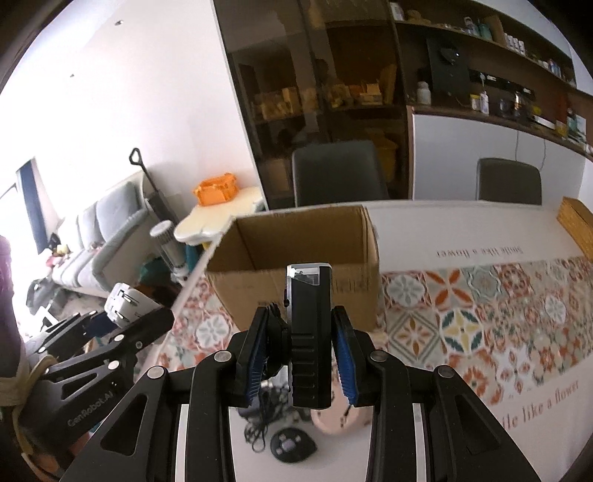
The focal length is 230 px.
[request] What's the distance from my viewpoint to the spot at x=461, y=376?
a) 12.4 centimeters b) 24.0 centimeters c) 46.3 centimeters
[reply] b
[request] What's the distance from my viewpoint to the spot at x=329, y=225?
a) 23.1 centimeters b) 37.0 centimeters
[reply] b
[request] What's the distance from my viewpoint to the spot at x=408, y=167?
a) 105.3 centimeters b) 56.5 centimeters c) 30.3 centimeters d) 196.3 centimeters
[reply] a
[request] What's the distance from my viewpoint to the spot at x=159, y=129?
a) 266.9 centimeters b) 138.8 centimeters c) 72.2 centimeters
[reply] b
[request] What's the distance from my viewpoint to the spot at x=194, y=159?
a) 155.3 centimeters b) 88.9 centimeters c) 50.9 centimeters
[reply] a
